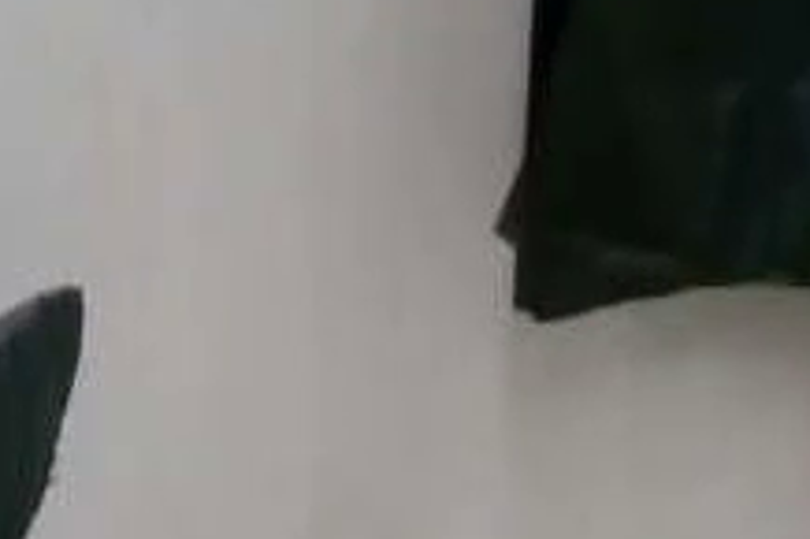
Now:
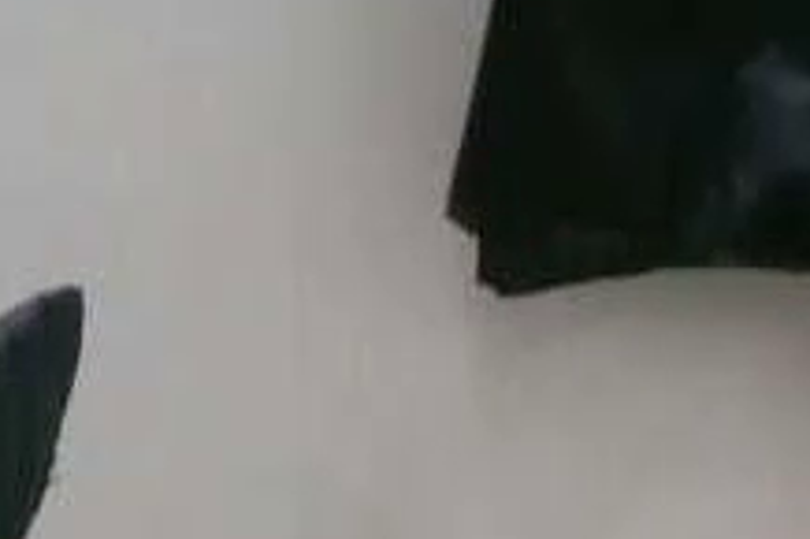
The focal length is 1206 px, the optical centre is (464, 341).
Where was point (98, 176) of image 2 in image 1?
[122, 175]
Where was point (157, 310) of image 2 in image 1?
[179, 310]
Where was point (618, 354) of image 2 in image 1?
[640, 365]
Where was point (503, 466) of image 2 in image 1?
[522, 474]
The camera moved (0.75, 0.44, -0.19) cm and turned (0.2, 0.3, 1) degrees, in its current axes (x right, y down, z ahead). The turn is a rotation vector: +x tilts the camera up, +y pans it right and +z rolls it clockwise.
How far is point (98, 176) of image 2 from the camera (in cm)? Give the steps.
In image 1: (122, 175)
Lens distortion: small, but non-square pixels can throw off triangulation
Depth by eye ≈ 52.5 cm
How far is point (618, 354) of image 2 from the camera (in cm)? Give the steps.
In image 1: (640, 365)
Lens distortion: small
With the camera's turn undone = (640, 365) rotated by (-0.2, -0.3, -1) degrees = (634, 366)
Parallax in x = 634 - 618 = 16 px
Pixels from centre = 634 - 464 = 170 px
Depth = (focal length * move right - pixels from centre * move ahead) / parallax = (1206 * 0.75 - 170 * (-0.19)) / 16 = (904.5 - (-32.3)) / 16 = 936.8 / 16 = 58.5 cm
